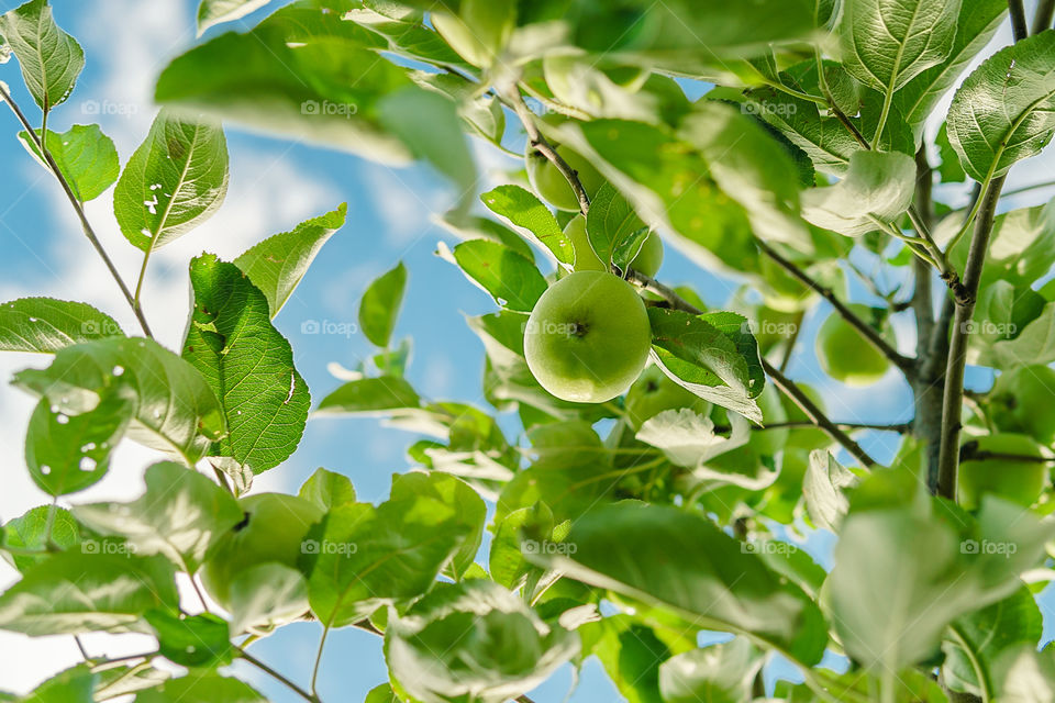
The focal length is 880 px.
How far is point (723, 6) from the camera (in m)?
0.238
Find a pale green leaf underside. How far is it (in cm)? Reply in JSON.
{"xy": [171, 181], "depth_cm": 37.9}
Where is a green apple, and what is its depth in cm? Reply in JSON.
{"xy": [588, 337], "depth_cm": 37.6}
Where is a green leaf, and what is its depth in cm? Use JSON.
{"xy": [691, 575], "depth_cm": 26.7}
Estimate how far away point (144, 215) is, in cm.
38.7
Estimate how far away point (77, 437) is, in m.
0.308
